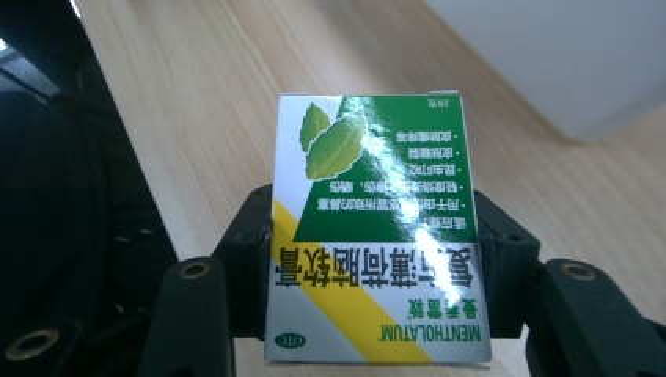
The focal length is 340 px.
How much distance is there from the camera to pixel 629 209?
0.552ft

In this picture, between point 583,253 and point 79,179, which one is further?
point 79,179

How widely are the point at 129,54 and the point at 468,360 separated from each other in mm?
243

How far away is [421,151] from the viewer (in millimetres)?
87

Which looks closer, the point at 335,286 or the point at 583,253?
the point at 335,286

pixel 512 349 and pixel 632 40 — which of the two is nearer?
pixel 632 40

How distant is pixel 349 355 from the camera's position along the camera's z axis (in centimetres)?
7.3

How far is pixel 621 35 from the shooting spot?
0.12 m

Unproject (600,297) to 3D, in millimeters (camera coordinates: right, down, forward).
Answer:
(47, 19, 60)

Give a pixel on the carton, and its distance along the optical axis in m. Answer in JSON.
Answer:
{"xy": [377, 228], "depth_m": 0.081}

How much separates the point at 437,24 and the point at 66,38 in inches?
16.19

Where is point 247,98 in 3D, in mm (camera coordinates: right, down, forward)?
(-50, -52, 199)

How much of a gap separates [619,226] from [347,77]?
0.16 m

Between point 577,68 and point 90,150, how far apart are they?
32.1cm

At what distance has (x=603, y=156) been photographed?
0.579 ft

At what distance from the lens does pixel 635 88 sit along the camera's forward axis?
0.13 metres

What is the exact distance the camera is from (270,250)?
8.1 centimetres

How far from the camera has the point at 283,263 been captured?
0.262 feet
